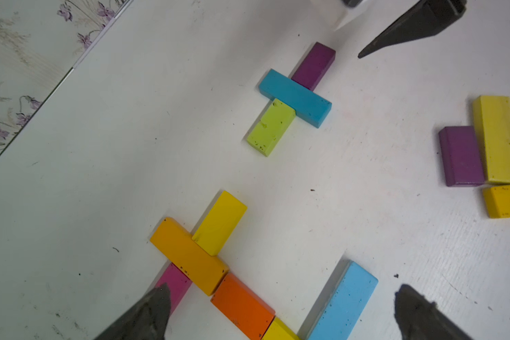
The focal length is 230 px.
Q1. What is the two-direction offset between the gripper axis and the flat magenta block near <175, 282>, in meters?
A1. 0.111 left, then 0.120 down

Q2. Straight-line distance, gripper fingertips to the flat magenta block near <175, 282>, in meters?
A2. 0.193

